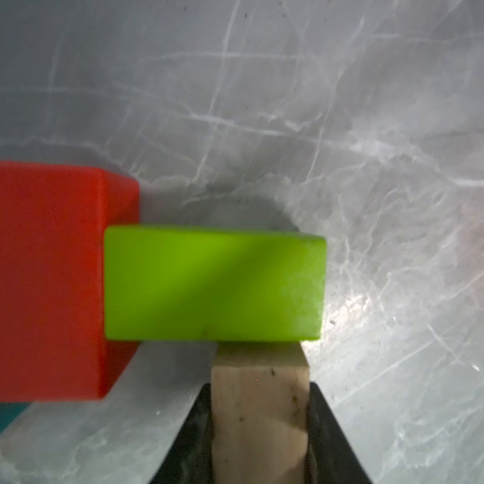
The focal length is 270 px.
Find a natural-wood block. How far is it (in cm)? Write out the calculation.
Pixel: (260, 374)
Edges: (211, 413), (306, 413)
Apparent size = 306 - 211 = 95 px
Actual size ≈ 2.6 cm
Distance = focal length · actual size / apparent size = 270 · 2.6 / 95 = 7.4 cm
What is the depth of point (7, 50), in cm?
8.7
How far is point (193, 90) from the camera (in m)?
0.094
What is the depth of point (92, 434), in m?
0.103
